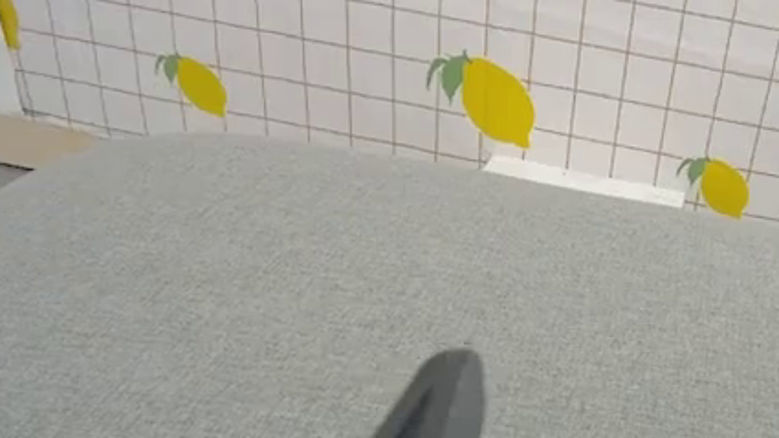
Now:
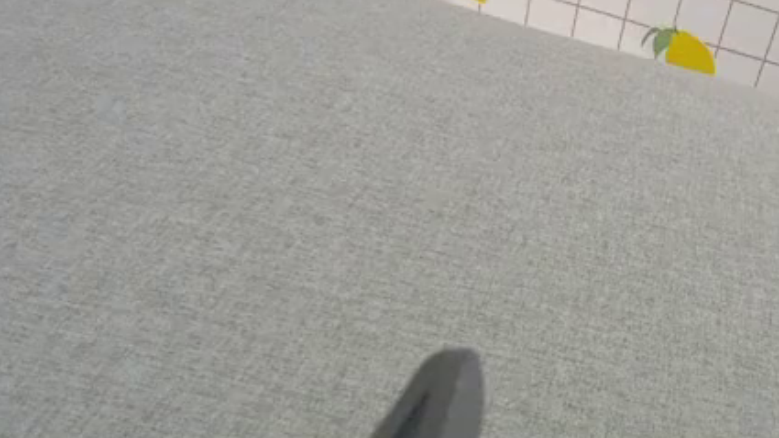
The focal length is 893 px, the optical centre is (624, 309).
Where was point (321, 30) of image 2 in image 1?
[389, 219]
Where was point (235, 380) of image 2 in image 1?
out of view
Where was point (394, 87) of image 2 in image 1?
[457, 268]
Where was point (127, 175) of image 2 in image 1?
[234, 375]
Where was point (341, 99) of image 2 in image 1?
[412, 285]
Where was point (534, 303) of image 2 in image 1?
out of view
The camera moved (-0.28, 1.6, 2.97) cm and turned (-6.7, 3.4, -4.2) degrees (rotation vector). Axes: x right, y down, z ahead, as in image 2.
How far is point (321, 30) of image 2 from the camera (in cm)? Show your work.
In image 1: (389, 219)
Lens distortion: small
With the camera's turn undone = (389, 219) rotated by (6.7, -3.4, 4.2) degrees = (337, 89)
Shift in y = 89 - 30 = 59 px
Pixels from centre = 89 - 309 = -220 px
Depth = (focal length * move down - pixels from centre * move ahead) / shift = (893 * 1.6 - (-220) * 2.97) / 59 = (1428.8 - (-653.4)) / 59 = 2082.2 / 59 = 35.3 cm
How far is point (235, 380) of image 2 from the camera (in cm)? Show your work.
In image 1: out of view, so can't triangulate
Depth ≈ 20.0 cm
